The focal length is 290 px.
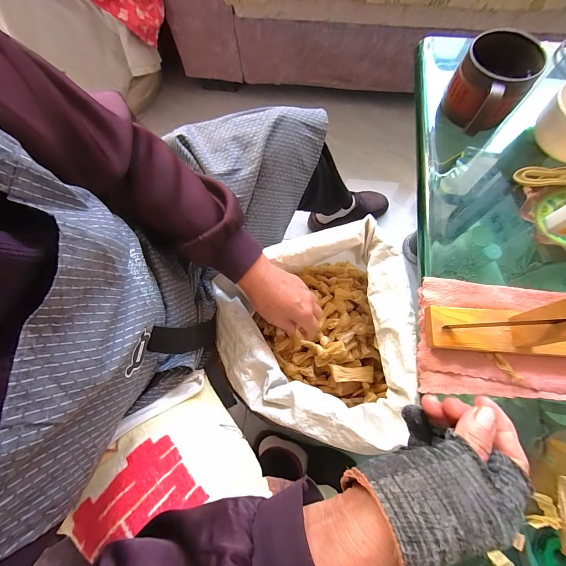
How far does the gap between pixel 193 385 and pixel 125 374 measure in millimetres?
149

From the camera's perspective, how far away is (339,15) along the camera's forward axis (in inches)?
30.56

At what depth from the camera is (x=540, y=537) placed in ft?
1.649

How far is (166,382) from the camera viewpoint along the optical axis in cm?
34.9

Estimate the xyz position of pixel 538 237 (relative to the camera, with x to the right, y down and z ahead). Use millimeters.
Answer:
(521, -94, 585)

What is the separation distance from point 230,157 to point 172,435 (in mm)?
372

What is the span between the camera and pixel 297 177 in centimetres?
48.0

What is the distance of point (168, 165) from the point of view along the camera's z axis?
0.293 m

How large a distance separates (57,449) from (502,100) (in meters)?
0.572

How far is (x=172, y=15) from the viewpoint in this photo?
84.9cm

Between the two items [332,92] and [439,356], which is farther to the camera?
[332,92]

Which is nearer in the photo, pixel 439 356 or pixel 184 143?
pixel 439 356

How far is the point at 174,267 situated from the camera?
1.279 ft

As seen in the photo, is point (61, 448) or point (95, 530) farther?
point (95, 530)

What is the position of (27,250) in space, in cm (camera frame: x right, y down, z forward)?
(-13.5, -1.7, 15.2)

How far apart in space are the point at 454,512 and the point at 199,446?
26.3 cm

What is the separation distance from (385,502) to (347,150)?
100.4 centimetres

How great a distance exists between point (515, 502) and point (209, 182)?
15.30 inches

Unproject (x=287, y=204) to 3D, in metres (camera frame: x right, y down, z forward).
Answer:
(0.007, -0.135, 0.493)

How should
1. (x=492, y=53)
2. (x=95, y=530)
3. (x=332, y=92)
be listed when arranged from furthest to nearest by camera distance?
(x=332, y=92) → (x=492, y=53) → (x=95, y=530)

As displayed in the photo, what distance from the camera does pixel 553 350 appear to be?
1.001 ft

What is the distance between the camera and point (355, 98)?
3.291ft

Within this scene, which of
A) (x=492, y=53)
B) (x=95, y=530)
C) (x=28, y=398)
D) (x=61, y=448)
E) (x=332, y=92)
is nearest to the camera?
(x=28, y=398)
